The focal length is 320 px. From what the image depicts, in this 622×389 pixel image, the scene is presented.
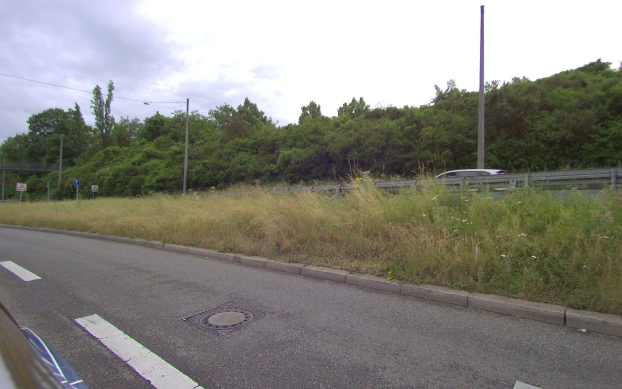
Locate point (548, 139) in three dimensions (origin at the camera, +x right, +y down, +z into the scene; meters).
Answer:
(13.87, -2.98, 18.47)

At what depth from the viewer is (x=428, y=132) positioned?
2218cm

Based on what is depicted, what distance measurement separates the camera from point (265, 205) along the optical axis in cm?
999

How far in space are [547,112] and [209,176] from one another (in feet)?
95.9

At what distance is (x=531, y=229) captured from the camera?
17.1ft

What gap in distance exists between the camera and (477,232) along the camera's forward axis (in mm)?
5811

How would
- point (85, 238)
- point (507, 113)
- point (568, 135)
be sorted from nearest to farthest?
point (85, 238)
point (568, 135)
point (507, 113)

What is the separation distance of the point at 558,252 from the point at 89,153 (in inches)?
3126

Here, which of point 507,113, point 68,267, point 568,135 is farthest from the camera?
point 507,113

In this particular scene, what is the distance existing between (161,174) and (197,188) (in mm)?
6451

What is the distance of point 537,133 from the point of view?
1905cm

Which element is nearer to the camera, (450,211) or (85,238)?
(450,211)

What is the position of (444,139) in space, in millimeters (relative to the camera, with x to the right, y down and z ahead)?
(9218, -3472, 21498)

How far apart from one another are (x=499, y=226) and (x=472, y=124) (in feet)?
61.4

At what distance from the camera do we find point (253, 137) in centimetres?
3882

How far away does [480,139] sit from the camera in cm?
1948

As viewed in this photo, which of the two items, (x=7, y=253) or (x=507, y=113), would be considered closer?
(x=7, y=253)

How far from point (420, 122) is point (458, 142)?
14.5ft

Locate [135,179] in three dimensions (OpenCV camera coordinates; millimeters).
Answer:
(-22985, -1764, 43433)

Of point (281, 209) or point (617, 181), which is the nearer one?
point (617, 181)

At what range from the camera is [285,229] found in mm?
8137

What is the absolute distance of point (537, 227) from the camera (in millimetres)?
5475

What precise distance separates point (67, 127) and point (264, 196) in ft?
291
